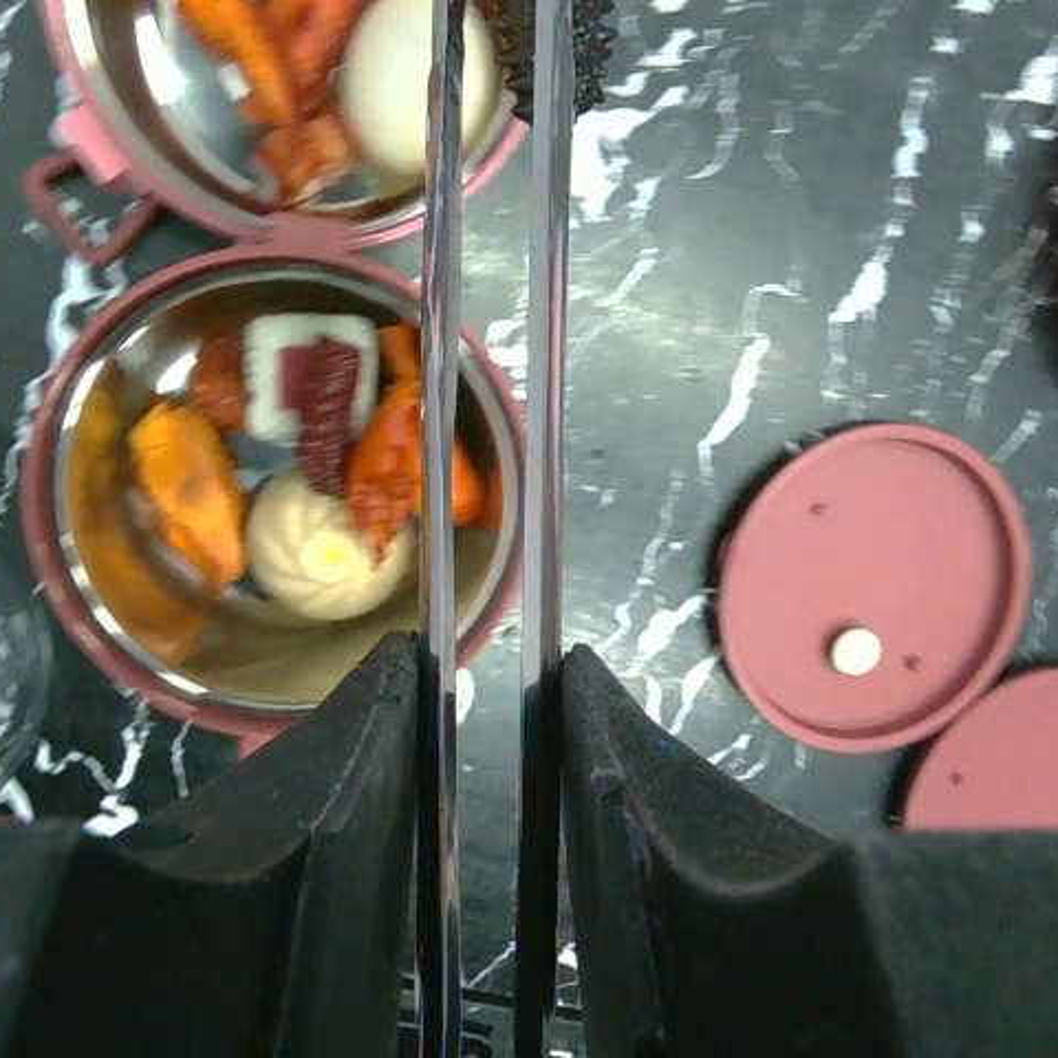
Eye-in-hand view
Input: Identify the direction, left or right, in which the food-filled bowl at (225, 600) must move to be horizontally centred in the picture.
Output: right
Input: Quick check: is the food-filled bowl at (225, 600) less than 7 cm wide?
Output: no
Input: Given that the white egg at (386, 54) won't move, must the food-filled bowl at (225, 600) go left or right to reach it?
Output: right
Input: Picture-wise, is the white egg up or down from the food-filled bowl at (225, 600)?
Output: up
